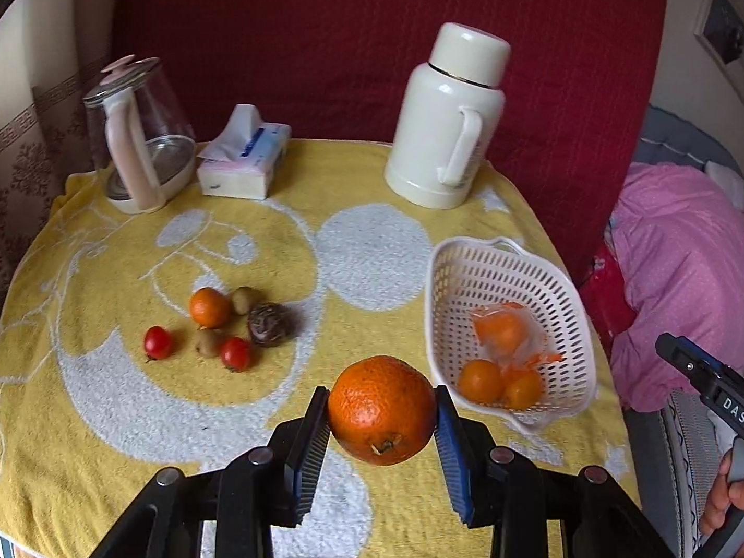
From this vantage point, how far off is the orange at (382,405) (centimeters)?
Somewhere near 10 centimeters.
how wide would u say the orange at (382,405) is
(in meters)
About 0.04 meters.
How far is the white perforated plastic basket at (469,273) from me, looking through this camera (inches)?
Around 12 inches.
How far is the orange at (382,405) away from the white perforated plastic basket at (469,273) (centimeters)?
24 centimeters
